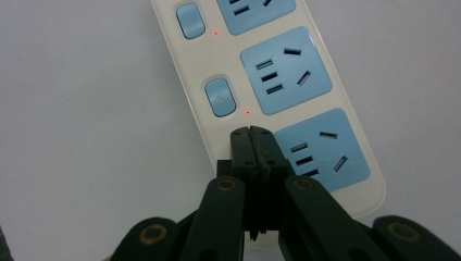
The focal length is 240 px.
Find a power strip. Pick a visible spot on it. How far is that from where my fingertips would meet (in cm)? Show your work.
Where the fingertips would meet: at (250, 146), depth ≈ 11.4 cm
Power strip: at (283, 82), depth ≈ 11.3 cm
Ahead = object depth − fingertip depth = 11.3 − 11.4 = -0.1 cm
Right of the fingertips ≈ 1.6 cm
Down from the fingertips ≈ -3.1 cm
Distance = √(ahead² + right² + down²) = √((-0.1)² + 1.6² + (-3.1)²) = 3.5 cm
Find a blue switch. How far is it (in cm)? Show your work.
Location: (220, 97)
Edge pixels: (213, 79), (227, 114)
Size in pixels = √((227 − 213)² + (114 − 79)²) = 38 px
Actual size ≈ 1.9 cm
Distance from the camera = focal length × actual size / size in pixels = 240 × 1.9 / 38 = 12.0 cm
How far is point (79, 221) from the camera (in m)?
0.15
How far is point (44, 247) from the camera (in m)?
0.15
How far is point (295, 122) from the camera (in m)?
0.11
